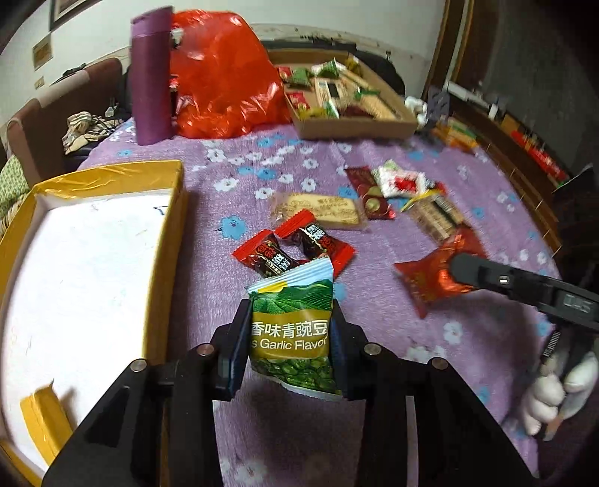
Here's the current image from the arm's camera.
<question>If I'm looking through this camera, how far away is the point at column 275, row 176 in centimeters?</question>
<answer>Approximately 25.0 cm.</answer>
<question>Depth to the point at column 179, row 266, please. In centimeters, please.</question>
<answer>Approximately 17.1 cm.</answer>
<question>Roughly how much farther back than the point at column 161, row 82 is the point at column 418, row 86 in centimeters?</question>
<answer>Approximately 103.8 cm.</answer>
